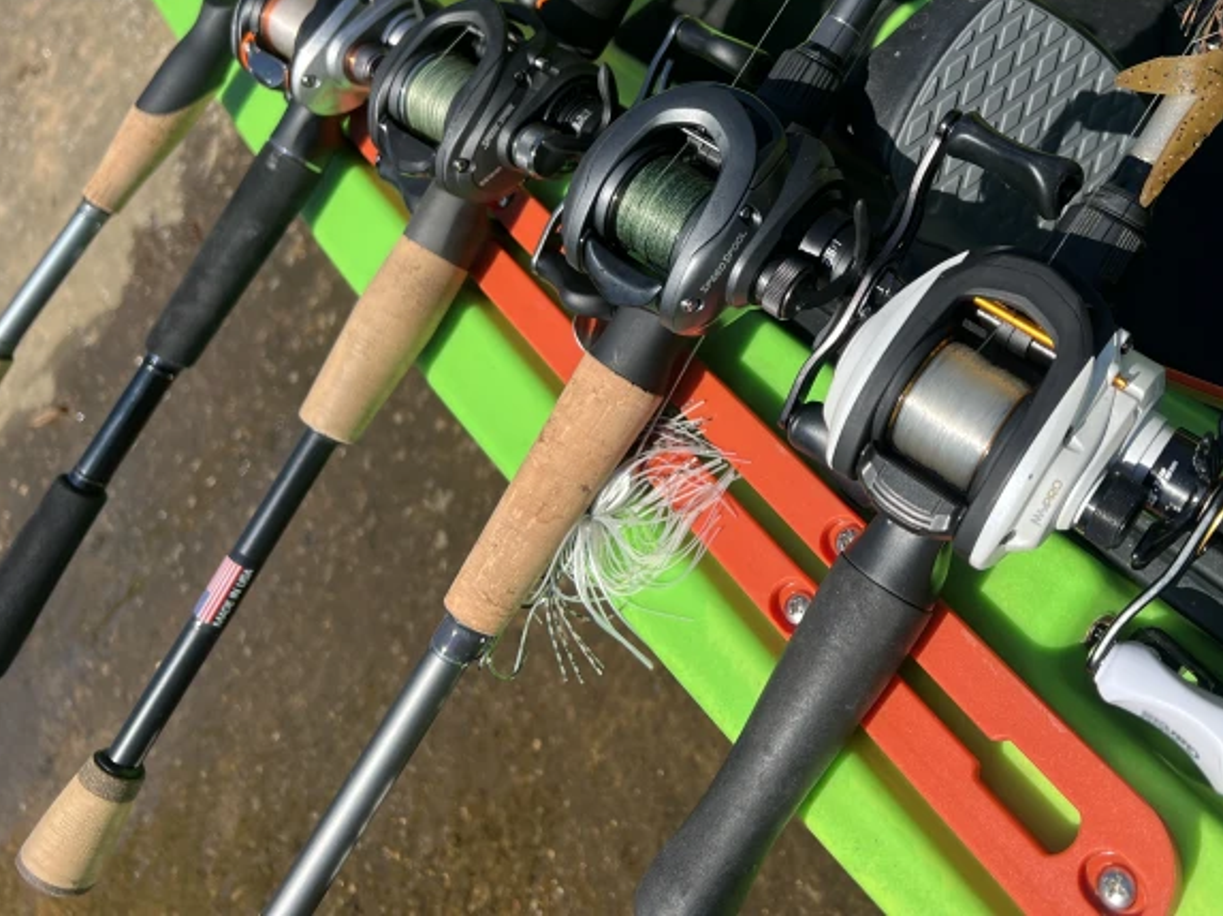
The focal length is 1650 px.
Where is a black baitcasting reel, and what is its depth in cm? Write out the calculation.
Location: (703, 212)
Edge pixels: (541, 246), (861, 212)
Size in the image = √((861 − 541)² + (246 − 212)²) = 322 px
Physical size ≈ 7.3 cm
Depth = focal length × physical size / size in the image = 1650 × 7.3 / 322 = 37.4 cm
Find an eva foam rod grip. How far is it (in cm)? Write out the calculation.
Location: (799, 722)
Edge pixels: (675, 914), (918, 539)
Size in the image = √((918 − 675)² + (914 − 539)²) = 447 px
Physical size ≈ 10.4 cm
Depth = focal length × physical size / size in the image = 1650 × 10.4 / 447 = 38.4 cm
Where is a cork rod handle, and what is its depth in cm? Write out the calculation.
Location: (549, 494)
Edge pixels: (466, 626), (622, 378)
Size in the image = √((622 − 466)² + (626 − 378)²) = 293 px
Physical size ≈ 8.0 cm
Depth = focal length × physical size / size in the image = 1650 × 8.0 / 293 = 45.1 cm
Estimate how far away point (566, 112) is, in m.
0.423
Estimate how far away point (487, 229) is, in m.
0.498
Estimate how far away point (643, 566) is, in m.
0.449
